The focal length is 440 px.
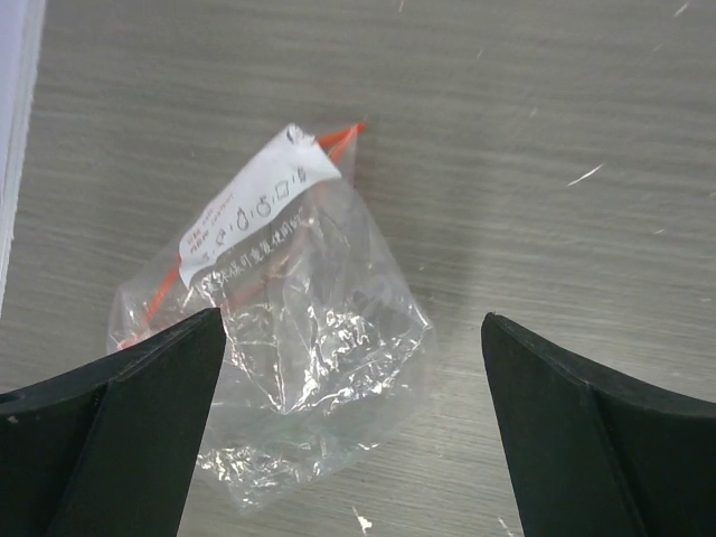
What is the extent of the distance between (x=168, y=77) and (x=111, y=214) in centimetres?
11.5

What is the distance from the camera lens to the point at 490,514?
0.308 metres

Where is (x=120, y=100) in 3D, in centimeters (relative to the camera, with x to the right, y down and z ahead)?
(-18.6, -13.3, 33.9)

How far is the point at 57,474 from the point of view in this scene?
66mm

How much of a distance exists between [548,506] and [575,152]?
0.262 metres

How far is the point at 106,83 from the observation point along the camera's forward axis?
1.117 ft

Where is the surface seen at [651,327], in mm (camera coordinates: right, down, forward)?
(198, 38, 293)

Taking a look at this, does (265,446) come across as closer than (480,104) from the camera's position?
No

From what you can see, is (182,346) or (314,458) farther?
(314,458)

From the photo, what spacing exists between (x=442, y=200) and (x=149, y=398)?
25.1cm

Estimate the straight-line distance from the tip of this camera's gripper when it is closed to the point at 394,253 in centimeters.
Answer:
17.0

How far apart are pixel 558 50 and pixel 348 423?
0.987ft

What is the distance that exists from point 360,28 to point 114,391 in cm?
30.9

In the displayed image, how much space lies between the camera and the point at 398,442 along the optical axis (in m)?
0.316

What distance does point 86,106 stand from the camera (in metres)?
0.343

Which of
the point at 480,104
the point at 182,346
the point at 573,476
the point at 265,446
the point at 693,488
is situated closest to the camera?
the point at 693,488

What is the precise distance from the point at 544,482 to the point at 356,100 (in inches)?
11.00

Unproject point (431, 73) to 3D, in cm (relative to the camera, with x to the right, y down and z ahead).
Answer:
(5.2, -14.0, 30.9)

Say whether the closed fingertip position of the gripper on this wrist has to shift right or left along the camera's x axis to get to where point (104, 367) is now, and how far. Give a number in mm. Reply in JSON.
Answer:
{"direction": "left", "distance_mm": 53}

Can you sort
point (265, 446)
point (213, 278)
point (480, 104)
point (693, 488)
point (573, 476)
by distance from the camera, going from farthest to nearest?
point (265, 446) > point (480, 104) > point (213, 278) > point (573, 476) > point (693, 488)

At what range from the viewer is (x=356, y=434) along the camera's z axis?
320 millimetres

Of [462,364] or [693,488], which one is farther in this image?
[462,364]

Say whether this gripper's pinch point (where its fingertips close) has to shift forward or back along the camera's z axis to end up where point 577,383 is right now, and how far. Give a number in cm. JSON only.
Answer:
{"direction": "back", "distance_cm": 6.4}

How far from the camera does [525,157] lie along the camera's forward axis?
11.88 inches

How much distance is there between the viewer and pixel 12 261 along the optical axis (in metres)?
0.353

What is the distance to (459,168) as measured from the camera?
1.008 ft

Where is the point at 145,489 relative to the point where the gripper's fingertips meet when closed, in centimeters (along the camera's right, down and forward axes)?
(-4.3, 3.0, -5.6)
